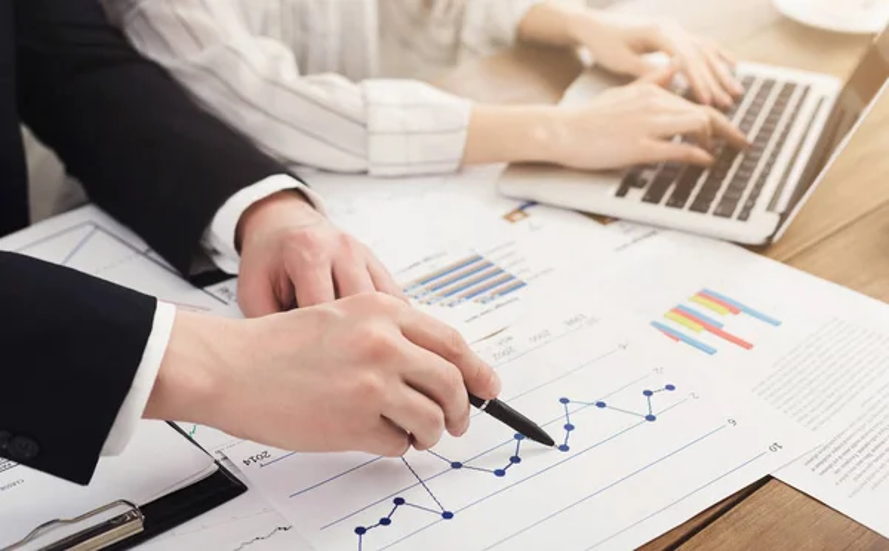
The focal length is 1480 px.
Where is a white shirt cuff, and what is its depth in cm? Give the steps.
Position in the image: (142, 381)
Edge pixels: (113, 453), (171, 304)
Size in pixels = √((171 − 113)² + (453 − 304)²) = 160 px
Actual size ≈ 8.2 cm
Distance from the camera = focal length × actual size ÷ size in pixels = 1480 × 8.2 ÷ 160 = 75.8 cm
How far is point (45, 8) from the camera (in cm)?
107.0
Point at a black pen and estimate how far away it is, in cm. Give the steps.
Position in the image: (513, 419)
Edge pixels: (470, 394), (554, 443)
Size in pixels = √((554 − 470)² + (443 − 394)²) = 97 px
Actual size ≈ 5.3 cm
Distance from the camera = focal length × actual size ÷ size in pixels = 1480 × 5.3 ÷ 97 = 80.9 cm
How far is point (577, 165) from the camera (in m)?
1.056
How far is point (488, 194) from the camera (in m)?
1.055
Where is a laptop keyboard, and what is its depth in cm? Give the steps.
Position in the image: (729, 163)
Edge pixels: (651, 203), (808, 94)
Size in pixels = √((808 − 651)² + (203 − 94)²) = 191 px
Actual size ≈ 13.6 cm
Distance from the camera = focal length × actual size ÷ size in pixels = 1480 × 13.6 ÷ 191 = 105.4 cm
